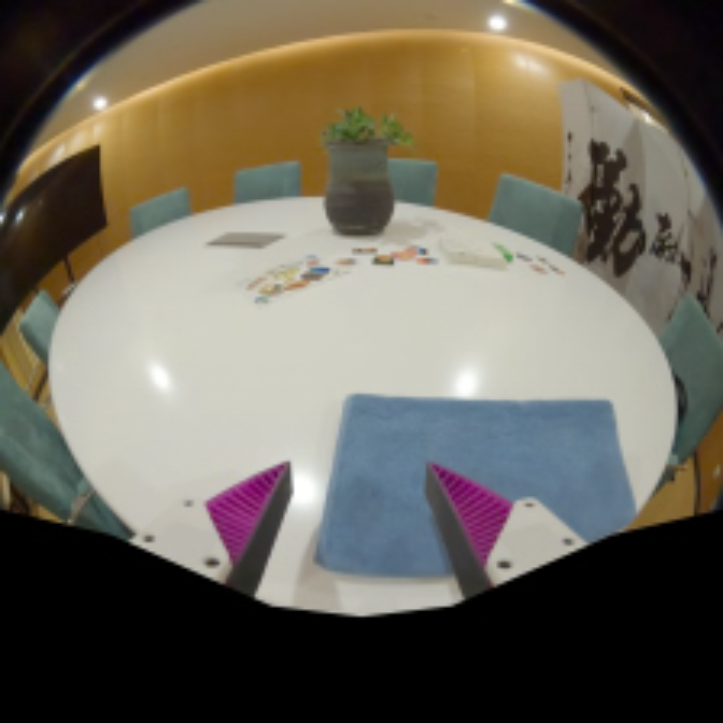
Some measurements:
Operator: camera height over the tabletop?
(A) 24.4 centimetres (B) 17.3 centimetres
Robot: (A)
